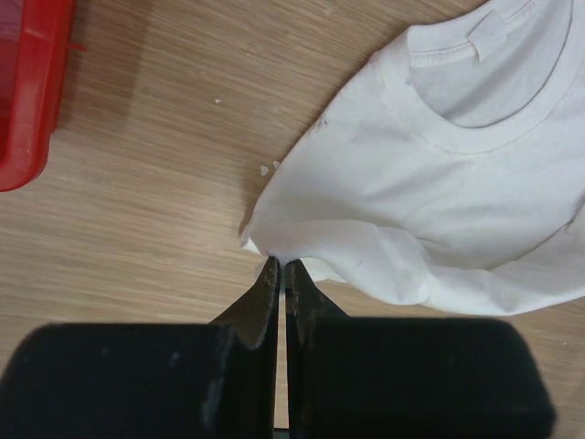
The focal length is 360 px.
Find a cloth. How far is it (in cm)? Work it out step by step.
Location: (431, 191)
Edge pixels: (413, 26), (413, 303)
Apparent size = 303 - 26 = 277 px
Physical size ≈ 22.0 cm
Distance = focal length · physical size / apparent size = 360 · 22.0 / 277 = 28.6 cm
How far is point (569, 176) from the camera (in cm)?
32.8
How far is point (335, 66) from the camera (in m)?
0.257
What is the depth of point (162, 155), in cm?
25.3
